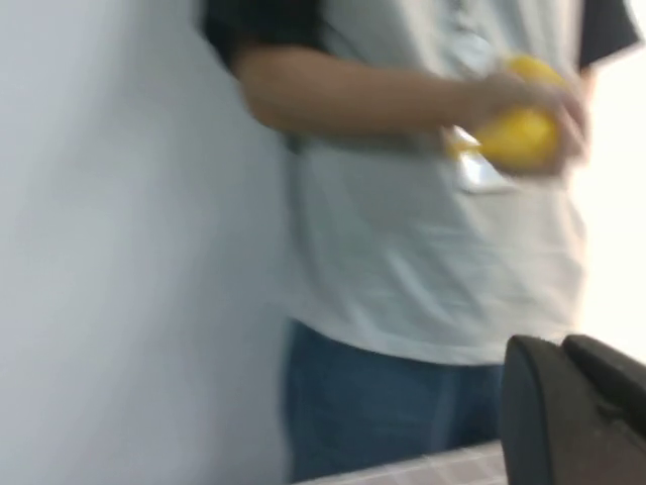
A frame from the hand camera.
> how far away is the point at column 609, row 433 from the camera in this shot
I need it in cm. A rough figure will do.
8cm.
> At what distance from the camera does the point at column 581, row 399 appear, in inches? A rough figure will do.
3in.
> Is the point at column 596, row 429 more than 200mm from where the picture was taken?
No.
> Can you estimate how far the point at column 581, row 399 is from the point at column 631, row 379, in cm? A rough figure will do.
1cm.
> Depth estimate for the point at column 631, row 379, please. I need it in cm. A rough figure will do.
9cm.
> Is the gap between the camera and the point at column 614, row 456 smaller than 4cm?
No.
